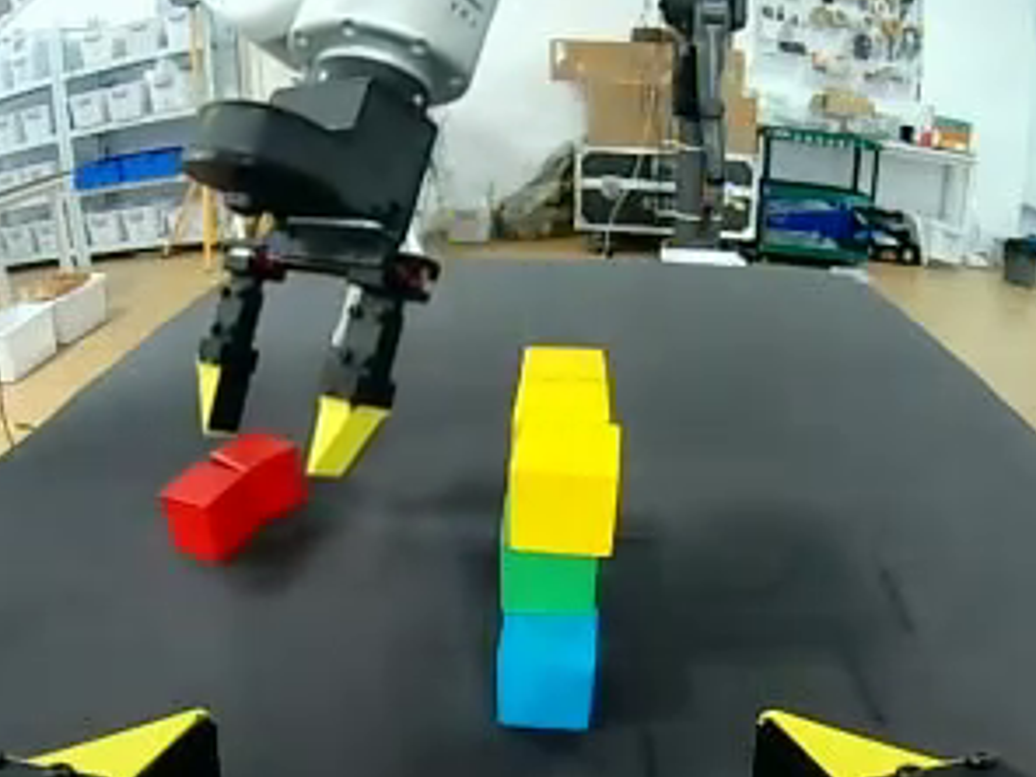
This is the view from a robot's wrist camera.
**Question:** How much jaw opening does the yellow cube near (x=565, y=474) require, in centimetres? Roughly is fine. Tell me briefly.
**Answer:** The true width of the yellow cube near (x=565, y=474) is 3 cm.

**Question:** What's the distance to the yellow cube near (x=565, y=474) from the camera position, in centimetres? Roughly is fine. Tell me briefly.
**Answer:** The yellow cube near (x=565, y=474) has a depth from the camera of 20 cm.

